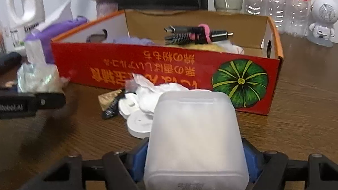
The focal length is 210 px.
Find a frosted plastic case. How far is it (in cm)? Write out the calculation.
Position in the image: (194, 137)
Opposite edges: (148, 145), (242, 144)
Size in the image = √((242 - 148)² + (145 - 144)²) = 94 px
Physical size ≈ 5.2 cm
Distance = focal length × physical size / size in the image = 210 × 5.2 / 94 = 11.6 cm
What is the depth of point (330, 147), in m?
0.181
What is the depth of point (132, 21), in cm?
44.8
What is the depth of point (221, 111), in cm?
13.1
